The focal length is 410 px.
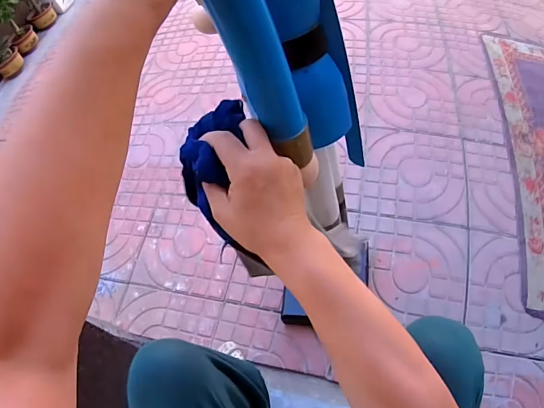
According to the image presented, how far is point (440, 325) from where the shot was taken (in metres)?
0.439

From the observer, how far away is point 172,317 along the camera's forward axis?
3.262 feet

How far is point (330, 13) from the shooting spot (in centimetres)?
35.6

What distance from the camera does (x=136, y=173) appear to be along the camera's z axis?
1.321 m

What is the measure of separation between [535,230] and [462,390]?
0.747m

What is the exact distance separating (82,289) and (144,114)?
54.40 inches

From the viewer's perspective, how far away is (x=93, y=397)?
738 mm

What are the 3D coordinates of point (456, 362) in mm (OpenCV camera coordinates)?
(211, 156, 392)

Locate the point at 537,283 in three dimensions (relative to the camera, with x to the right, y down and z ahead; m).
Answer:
(0.675, 0.149, 0.851)

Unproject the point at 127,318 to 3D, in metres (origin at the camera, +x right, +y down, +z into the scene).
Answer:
(-0.382, 0.305, 1.019)

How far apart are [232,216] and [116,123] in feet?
0.574

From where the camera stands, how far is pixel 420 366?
12.48 inches

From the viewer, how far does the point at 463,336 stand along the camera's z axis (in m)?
0.431

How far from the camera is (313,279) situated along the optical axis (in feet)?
1.095

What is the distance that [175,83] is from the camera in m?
1.512

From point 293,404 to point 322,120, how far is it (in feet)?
2.103

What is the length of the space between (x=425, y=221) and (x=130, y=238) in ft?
2.733
